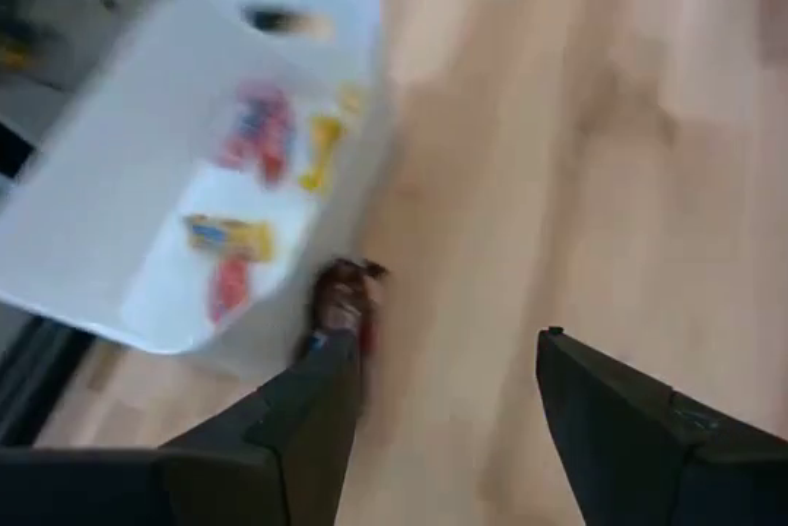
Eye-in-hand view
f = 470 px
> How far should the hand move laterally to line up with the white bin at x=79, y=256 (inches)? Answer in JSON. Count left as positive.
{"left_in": 7.2}
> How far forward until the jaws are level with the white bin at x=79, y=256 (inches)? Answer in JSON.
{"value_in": 5.3}
